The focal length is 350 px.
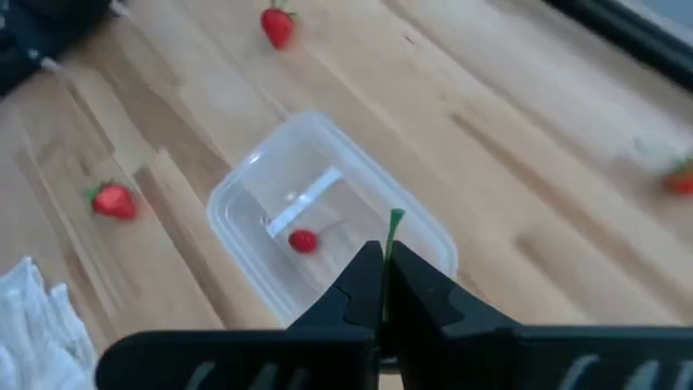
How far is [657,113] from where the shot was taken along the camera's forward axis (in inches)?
10.98

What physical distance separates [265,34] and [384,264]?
1.147 ft

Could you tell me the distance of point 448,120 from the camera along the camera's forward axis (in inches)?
12.32

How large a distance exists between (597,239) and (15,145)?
0.61m

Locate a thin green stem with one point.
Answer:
(394, 225)

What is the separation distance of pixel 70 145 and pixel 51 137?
34 millimetres

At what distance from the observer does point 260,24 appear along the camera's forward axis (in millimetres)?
386

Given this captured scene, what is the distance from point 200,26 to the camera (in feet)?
1.32

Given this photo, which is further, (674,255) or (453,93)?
(453,93)

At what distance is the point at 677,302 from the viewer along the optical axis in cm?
24.3

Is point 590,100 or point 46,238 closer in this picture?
point 590,100

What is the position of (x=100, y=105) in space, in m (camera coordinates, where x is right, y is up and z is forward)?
(-0.293, 0.104, 0.400)

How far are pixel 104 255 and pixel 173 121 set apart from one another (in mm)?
151

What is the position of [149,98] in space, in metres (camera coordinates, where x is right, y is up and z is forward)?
(-0.228, 0.110, 0.388)

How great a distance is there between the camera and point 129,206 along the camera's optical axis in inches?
13.45

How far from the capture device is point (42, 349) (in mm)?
310

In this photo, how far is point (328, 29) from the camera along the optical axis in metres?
0.37

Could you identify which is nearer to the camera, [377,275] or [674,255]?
[377,275]
